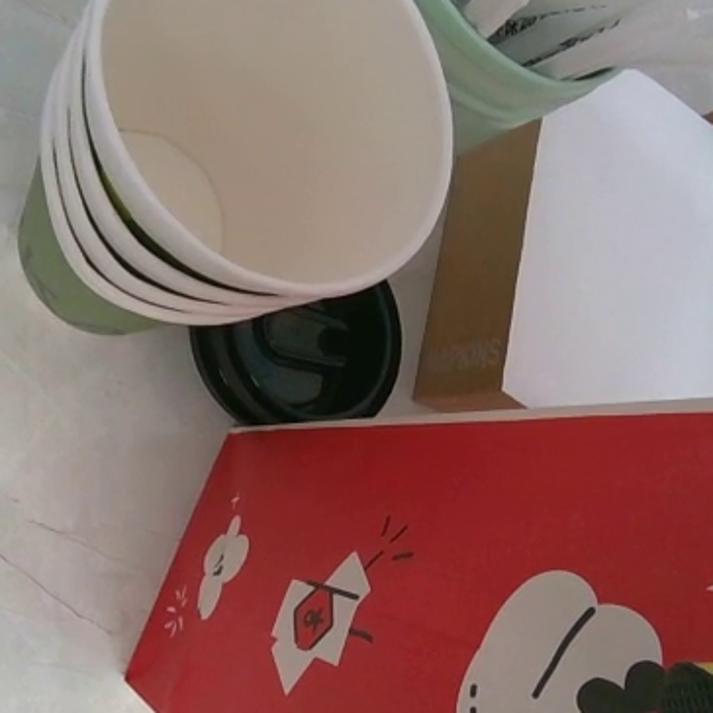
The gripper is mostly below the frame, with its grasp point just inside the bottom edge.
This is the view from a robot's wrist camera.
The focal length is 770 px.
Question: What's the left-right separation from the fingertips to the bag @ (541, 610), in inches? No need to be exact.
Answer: Right by 2 inches

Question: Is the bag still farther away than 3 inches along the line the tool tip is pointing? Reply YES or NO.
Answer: NO

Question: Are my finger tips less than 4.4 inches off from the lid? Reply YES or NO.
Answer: NO

